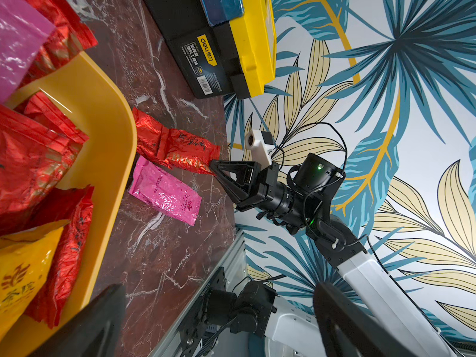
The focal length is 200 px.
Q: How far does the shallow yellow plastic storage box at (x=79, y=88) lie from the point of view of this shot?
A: Close to 190 millimetres.
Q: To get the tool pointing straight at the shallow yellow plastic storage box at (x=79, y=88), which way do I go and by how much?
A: 132 millimetres left and 73 millimetres up to line up with the shallow yellow plastic storage box at (x=79, y=88).
